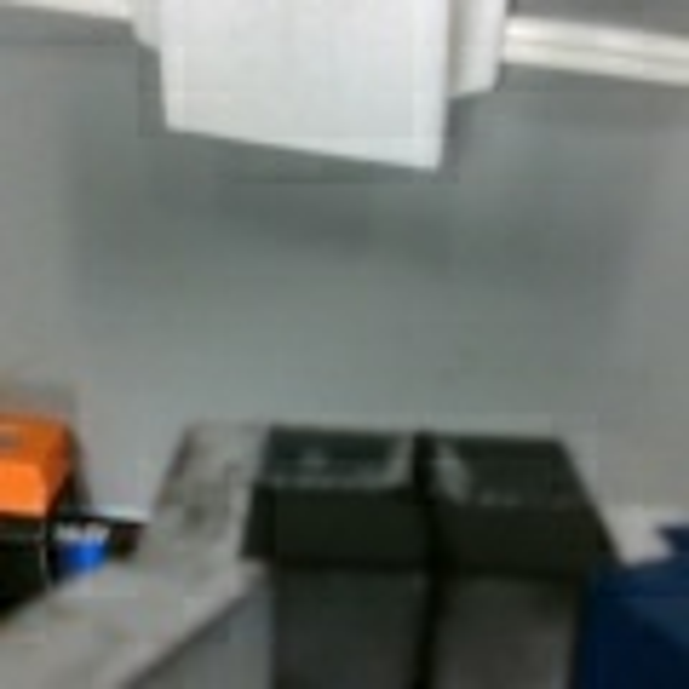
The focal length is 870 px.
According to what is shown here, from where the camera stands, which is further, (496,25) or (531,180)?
(531,180)

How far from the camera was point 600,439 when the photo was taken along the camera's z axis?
18.7 centimetres

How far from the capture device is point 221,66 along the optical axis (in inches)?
5.10

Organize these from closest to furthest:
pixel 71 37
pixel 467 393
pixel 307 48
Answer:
1. pixel 307 48
2. pixel 71 37
3. pixel 467 393

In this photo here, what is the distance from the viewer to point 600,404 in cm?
18.3

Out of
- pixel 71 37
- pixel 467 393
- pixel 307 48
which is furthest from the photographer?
pixel 467 393

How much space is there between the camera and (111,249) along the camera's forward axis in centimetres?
17.3

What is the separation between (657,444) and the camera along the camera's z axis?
18.7cm

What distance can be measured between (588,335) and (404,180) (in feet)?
0.16

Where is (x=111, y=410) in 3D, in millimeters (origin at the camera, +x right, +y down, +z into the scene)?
(-58, 9, 193)

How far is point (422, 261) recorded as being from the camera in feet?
0.56

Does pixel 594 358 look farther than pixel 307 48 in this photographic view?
Yes

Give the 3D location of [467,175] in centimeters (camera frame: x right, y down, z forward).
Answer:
(1.8, -3.6, 16.0)

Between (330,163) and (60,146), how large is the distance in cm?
5.0

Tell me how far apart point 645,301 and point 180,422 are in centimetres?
10.2

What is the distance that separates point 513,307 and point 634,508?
0.190ft

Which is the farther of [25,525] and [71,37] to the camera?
[25,525]

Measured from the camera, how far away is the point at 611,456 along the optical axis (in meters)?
0.19

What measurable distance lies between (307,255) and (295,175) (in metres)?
0.02

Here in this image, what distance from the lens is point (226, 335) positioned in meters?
0.18

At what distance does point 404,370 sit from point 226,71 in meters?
0.07

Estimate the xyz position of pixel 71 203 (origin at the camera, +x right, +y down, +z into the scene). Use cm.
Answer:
(-5.8, -3.2, 16.9)

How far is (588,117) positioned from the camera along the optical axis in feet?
0.51
